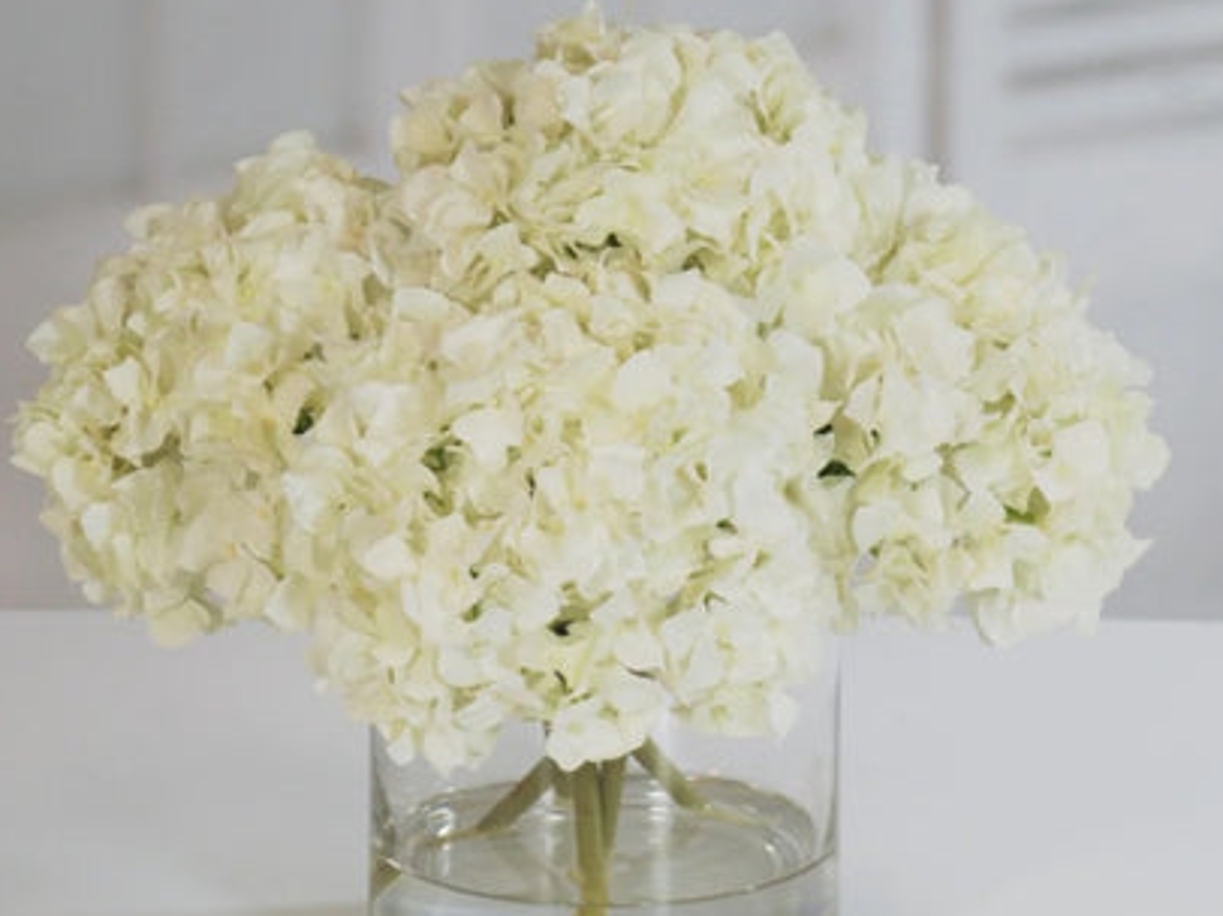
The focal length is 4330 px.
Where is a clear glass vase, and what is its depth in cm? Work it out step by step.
Position in the image: (613, 881)
Endpoints: (372, 911), (829, 851)
Span in pixels = √((829 - 372)² + (911 - 851)²) = 461 px
Physical span ≈ 12.8 cm
Depth = focal length × physical span / span in pixels = 4330 × 12.8 / 461 = 120.2 cm
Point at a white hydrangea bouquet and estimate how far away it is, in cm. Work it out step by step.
Position in the image: (585, 405)
Endpoints: (16, 423), (1137, 396)
Span in pixels = √((1137 - 16)² + (423 - 396)²) = 1121 px
Physical span ≈ 29.1 cm
Depth = focal length × physical span / span in pixels = 4330 × 29.1 / 1121 = 112.4 cm
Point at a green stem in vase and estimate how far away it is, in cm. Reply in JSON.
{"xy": [594, 836], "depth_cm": 118.0}
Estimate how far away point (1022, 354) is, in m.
1.142
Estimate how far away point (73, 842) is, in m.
1.363
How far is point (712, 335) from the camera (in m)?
1.100
